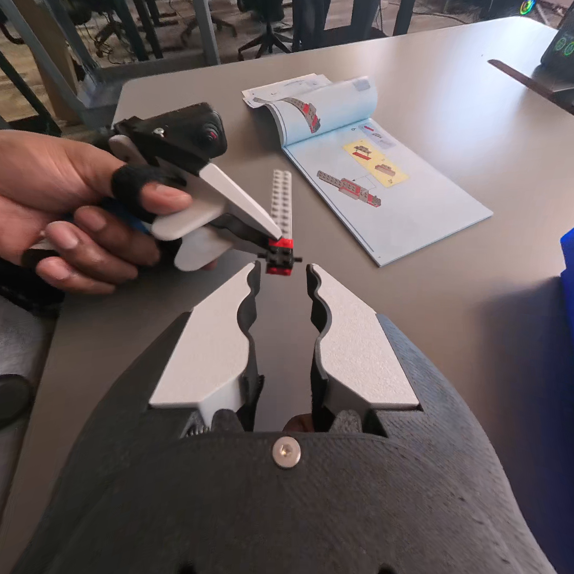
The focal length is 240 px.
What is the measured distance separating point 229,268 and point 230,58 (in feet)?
11.14

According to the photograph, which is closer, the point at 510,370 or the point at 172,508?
the point at 172,508

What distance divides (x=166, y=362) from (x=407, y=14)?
7.675 feet

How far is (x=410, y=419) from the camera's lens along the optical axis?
61mm

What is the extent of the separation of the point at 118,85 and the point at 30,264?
2.30 meters

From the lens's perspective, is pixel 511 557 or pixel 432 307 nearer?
pixel 511 557

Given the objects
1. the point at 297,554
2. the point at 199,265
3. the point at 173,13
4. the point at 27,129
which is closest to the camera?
the point at 297,554

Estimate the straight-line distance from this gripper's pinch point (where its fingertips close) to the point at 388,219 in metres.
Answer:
0.13

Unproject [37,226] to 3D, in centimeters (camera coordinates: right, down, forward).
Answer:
(-16.0, -3.9, 15.4)

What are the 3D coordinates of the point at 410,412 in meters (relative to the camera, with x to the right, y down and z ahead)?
(0.032, 0.033, 0.063)

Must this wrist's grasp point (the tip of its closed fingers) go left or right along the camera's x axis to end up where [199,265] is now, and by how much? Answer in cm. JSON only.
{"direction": "left", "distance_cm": 6.3}

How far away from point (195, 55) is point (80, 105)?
868 millimetres

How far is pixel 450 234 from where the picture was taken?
0.709 feet

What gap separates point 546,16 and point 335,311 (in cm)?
462.7

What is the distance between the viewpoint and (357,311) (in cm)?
9.7

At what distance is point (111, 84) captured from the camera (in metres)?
1.69

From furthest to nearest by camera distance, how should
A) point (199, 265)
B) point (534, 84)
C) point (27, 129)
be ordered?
point (27, 129), point (534, 84), point (199, 265)

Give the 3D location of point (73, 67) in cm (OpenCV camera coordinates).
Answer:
(-159.6, -164.5, 180.2)

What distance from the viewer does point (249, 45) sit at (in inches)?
93.72

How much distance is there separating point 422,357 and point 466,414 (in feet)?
0.06

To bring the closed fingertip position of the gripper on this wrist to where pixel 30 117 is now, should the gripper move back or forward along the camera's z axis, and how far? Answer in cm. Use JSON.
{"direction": "forward", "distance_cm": 150.0}

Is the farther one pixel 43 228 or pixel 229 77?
pixel 229 77

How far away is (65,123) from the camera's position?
1829 millimetres

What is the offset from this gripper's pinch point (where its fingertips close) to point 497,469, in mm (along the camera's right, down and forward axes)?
(47, 54, -101)

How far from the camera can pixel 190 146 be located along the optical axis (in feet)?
0.51

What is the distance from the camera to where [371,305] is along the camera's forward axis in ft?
0.61

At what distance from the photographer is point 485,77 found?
354mm
